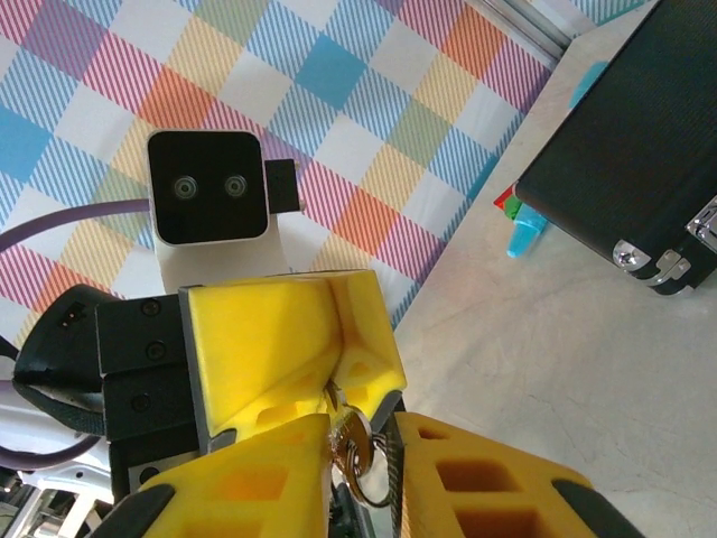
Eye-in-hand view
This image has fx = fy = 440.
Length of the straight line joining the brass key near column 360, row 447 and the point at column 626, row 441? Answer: 27.7 cm
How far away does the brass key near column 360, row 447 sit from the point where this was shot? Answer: 8.9 cm
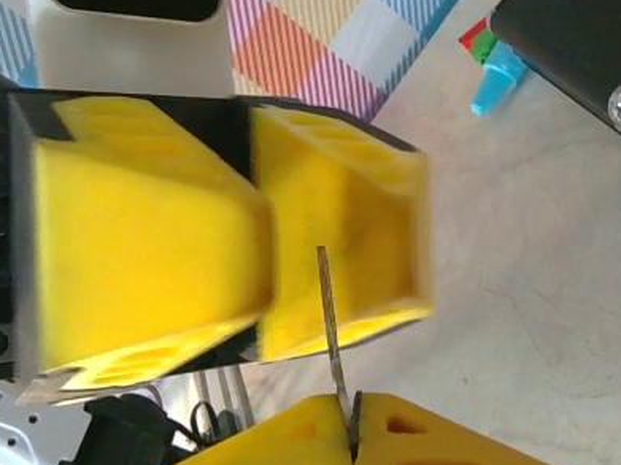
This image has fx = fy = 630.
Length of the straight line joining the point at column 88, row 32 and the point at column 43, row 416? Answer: 37.0 cm
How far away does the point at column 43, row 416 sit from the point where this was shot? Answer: 44.8 cm
